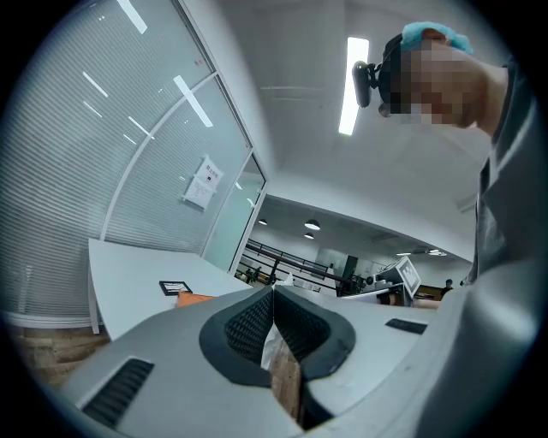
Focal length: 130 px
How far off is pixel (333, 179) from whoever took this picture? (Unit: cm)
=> About 258.2 centimeters from the camera.
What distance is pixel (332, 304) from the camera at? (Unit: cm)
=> I'd estimate 6.7 centimeters.
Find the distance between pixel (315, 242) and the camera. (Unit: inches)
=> I'd estimate 231.9 inches.
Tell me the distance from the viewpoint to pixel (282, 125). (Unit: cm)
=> That's 241.9 centimeters.
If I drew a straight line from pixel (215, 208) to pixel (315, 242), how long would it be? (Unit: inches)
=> The distance is about 209.5 inches.
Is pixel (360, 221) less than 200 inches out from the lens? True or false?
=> True.
